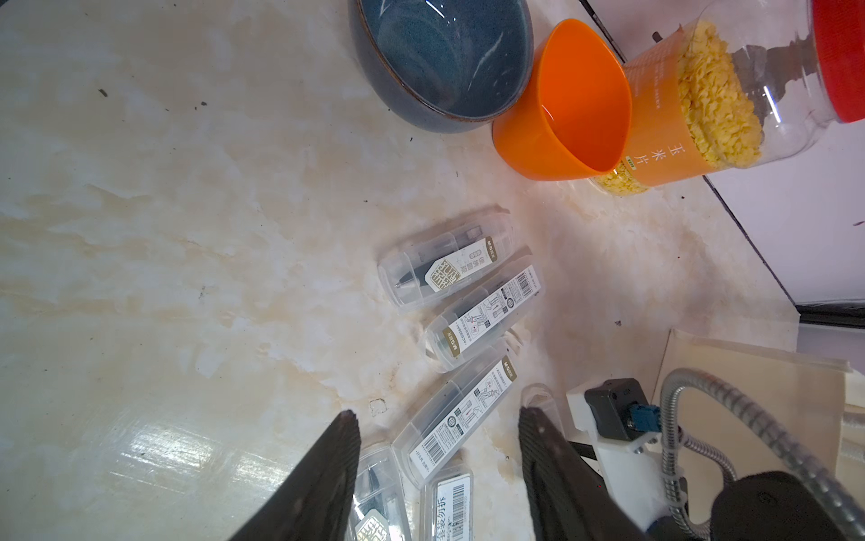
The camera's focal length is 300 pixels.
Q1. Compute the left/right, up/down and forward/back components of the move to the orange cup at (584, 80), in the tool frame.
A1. 0.140 m right; 0.101 m up; 0.266 m forward

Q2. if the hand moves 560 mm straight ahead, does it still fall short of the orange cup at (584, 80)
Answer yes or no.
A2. no

